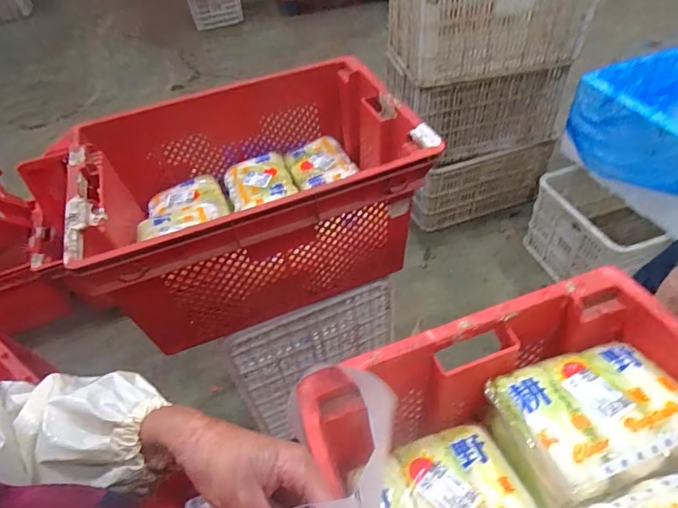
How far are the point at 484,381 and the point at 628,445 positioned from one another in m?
0.146

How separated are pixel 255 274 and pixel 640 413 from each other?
0.591 m

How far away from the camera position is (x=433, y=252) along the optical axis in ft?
5.885

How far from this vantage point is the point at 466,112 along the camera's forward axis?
1.576 m

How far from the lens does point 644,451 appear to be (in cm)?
42.1

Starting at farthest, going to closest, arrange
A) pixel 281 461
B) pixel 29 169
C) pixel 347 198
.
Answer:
1. pixel 29 169
2. pixel 347 198
3. pixel 281 461

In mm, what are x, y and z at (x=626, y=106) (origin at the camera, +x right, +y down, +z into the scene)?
(826, -425, 1260)

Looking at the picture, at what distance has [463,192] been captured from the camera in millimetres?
1749

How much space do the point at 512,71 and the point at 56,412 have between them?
153.3cm

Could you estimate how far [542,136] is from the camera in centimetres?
168.6

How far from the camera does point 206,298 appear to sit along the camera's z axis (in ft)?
2.620

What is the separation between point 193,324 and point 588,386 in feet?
2.156

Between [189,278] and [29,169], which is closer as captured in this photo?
[189,278]

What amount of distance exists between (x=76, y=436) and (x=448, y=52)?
1.456 metres

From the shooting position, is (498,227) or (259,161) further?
(498,227)

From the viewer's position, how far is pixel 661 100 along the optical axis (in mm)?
1497

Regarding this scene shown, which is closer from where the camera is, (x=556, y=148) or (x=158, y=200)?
(x=158, y=200)

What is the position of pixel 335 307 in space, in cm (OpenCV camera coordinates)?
(-0.9, 11.8, 97.2)

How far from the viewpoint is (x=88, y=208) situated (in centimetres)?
74.0

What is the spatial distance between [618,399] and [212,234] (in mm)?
573

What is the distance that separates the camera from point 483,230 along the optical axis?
1854 millimetres

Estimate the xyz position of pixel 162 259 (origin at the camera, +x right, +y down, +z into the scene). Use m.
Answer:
(-0.277, 0.008, 0.688)

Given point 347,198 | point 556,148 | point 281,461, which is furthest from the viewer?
point 556,148
